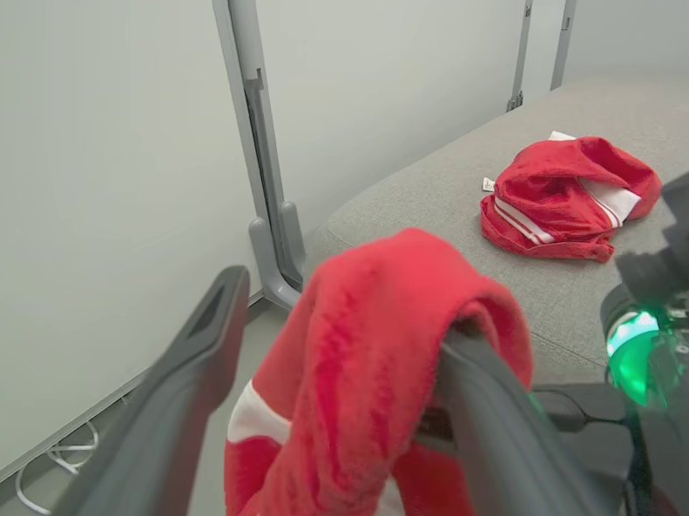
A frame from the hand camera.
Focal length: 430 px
Q: Report the depth difference of point x=631, y=17 with respect to point x=66, y=62. Answer in centimeters. Round it. Answer in a sentence.
A: How much farther point x=631, y=17 is than point x=66, y=62 from the camera: 61 cm.
Q: Measured from the camera, is point x=247, y=245 farther than point x=256, y=87? (yes/no)
A: yes
Q: What depth would a depth sensor at the camera report for point x=669, y=56? Answer in centimeters. Round it. Answer in a sentence.
A: From the lens, point x=669, y=56 is about 109 cm away.
